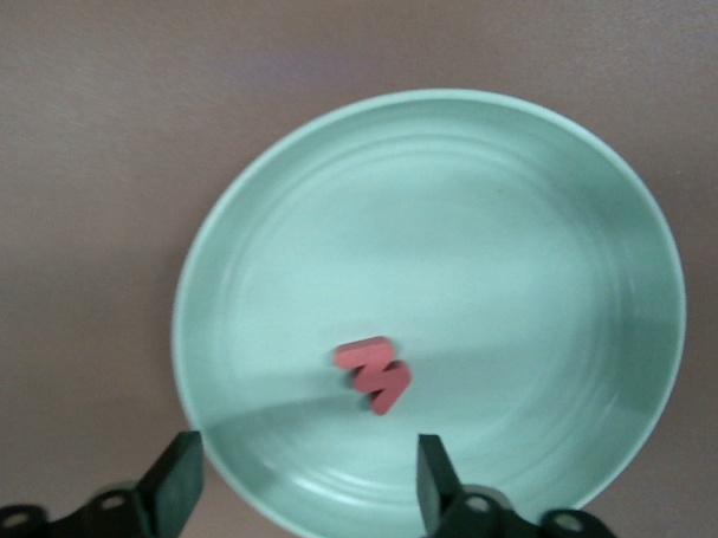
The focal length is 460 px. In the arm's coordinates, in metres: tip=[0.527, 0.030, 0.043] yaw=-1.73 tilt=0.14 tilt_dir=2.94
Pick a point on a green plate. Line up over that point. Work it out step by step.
Green plate: at (461, 225)
Spot straight below the gripper: (317, 396)
Error right in the picture ~ 0.061 m
Error up in the picture ~ 0.076 m
Picture right, in the arm's axes = (cos(yaw), sin(yaw)) = (cos(-1.73), sin(-1.73)) = (-0.159, -0.987)
Picture up, in the arm's axes = (-sin(yaw), cos(yaw)) = (0.987, -0.159)
Move = error right * picture right + error up * picture up = 0.061 * (-0.159, -0.987) + 0.076 * (0.987, -0.159) = (0.065, -0.072) m
Goal = tip + move = (0.527, 0.030) + (0.065, -0.072) = (0.592, -0.042) m
Length of the move = sqrt(0.065**2 + (-0.072)**2) = 0.097 m
Lined up before the move (within 0.02 m)? 0.097 >= 0.02, so no
